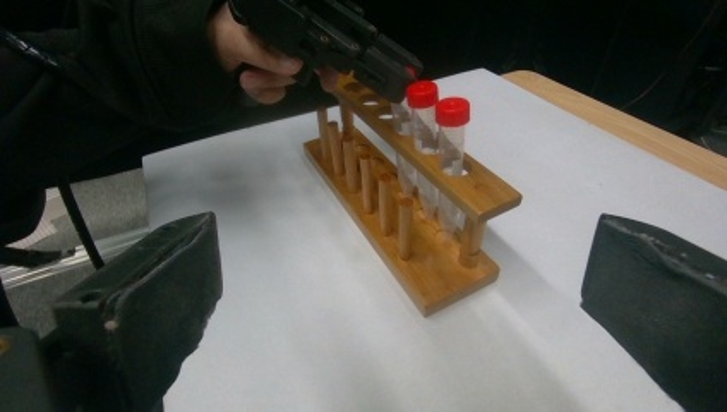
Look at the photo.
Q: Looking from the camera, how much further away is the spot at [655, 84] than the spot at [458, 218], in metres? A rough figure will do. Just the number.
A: 0.96
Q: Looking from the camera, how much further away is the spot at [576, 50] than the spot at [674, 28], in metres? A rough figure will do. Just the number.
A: 0.21
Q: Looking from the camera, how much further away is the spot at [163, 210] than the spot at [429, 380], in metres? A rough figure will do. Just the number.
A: 0.13
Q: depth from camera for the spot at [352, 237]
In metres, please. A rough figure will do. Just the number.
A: 0.33
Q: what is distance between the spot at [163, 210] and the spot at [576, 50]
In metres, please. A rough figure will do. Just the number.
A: 1.48
